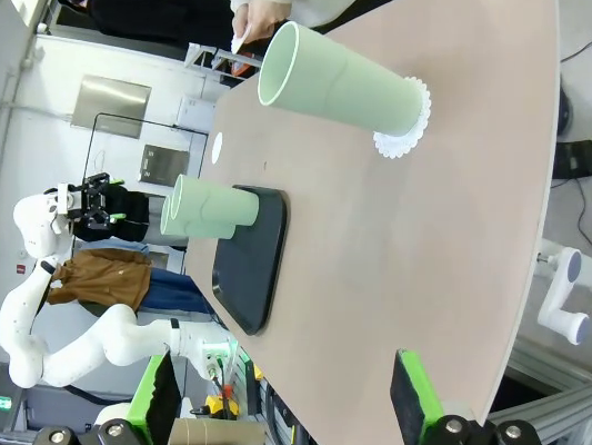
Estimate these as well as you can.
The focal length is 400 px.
At what distance from the camera does pixel (314, 248) appear? Report lengths in inches.
22.5

how far is pixel (319, 97) from pixel (387, 306) in real life
Report lengths in inches.
8.8

what is distance of pixel (14, 197) to the camera
Report lengths in inches.
146.2

Tell me the distance from the camera to pixel (319, 97). Report lengths in inches.
14.4

Range to pixel (439, 344)? Report lengths in inches.
13.4

When you look at this picture and think about how far things are from the camera, which would you say is nearer, pixel (387, 306) or pixel (584, 210)?
pixel (387, 306)

Camera distance of pixel (264, 92)? Report lengths in inches.
15.8

